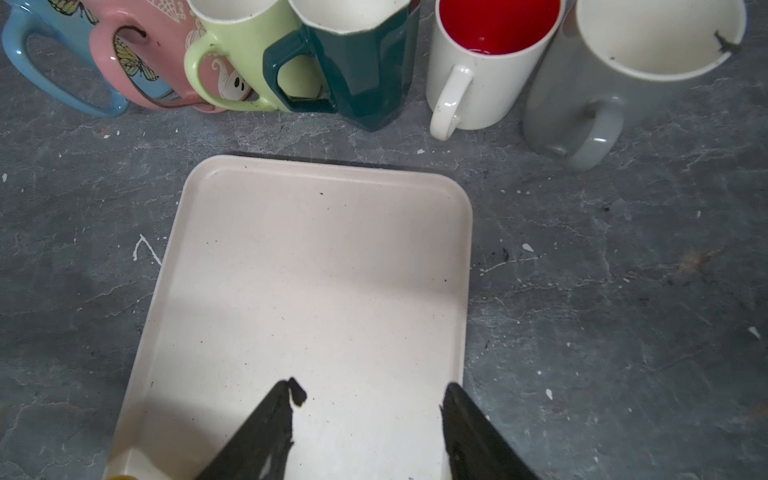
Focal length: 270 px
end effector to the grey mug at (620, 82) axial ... 10.2 cm
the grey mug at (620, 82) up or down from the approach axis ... up
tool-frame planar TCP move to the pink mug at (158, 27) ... 14.8 cm to the left and 12.9 cm up
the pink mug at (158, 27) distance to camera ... 19.6 cm
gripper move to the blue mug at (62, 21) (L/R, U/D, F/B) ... 23.8 cm to the left, 13.8 cm up and 20.6 cm forward
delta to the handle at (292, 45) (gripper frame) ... 4.5 cm to the left, 11.4 cm up and 14.7 cm forward
